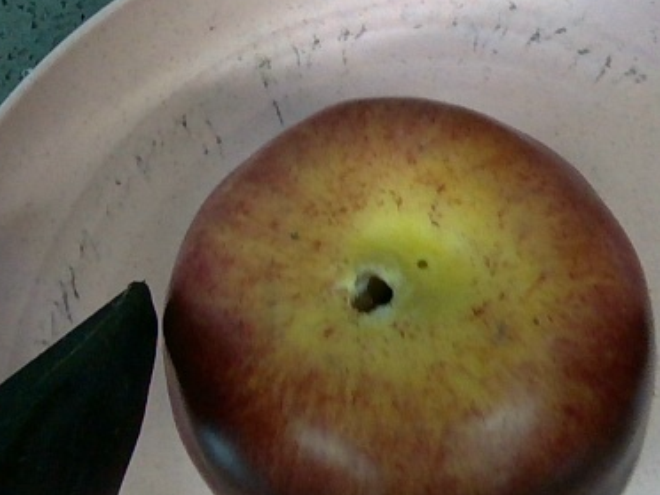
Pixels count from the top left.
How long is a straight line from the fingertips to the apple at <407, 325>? 1.7 cm from the fingertips.
